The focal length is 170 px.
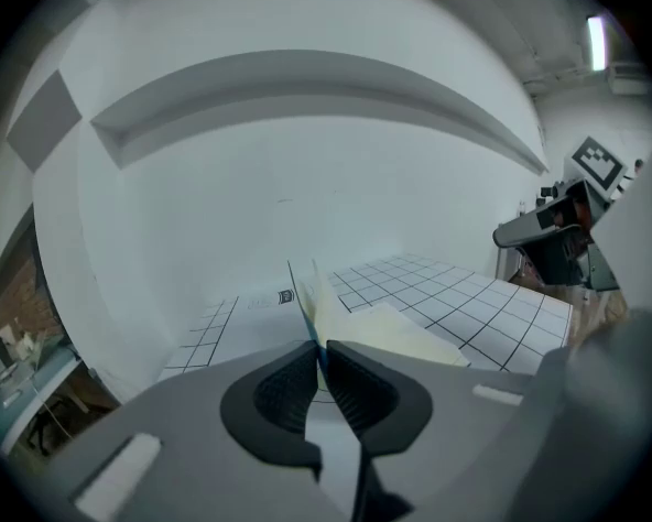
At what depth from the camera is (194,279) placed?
1.558 ft

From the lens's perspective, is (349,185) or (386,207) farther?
(386,207)

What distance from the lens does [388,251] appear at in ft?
2.213

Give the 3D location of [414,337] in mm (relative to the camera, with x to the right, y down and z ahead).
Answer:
(145, 125, 239)

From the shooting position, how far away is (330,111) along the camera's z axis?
477 millimetres

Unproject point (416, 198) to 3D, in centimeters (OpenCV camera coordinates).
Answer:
(40.3, -27.7, 66.1)

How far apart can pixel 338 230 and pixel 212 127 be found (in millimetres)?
561

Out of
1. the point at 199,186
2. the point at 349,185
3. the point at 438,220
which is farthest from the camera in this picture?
the point at 438,220

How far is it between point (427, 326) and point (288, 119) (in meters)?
0.692

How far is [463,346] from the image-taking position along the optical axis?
7.79 inches

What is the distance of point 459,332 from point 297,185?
56.6cm

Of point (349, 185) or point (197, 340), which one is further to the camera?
point (349, 185)

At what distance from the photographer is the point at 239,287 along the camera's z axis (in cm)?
52.9

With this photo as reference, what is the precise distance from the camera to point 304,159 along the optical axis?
0.498m

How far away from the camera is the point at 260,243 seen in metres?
0.520

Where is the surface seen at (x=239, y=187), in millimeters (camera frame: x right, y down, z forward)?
(-269, -230, 461)

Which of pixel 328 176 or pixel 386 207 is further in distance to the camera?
pixel 386 207

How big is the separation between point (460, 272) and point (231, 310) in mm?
691

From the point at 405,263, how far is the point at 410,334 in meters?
0.375

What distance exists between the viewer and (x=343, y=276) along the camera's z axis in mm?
555

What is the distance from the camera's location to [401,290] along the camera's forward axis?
40.4 cm

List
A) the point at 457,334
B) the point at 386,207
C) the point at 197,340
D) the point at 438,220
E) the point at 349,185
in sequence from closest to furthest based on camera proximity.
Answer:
the point at 457,334, the point at 197,340, the point at 349,185, the point at 386,207, the point at 438,220

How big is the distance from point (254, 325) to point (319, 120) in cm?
66.7
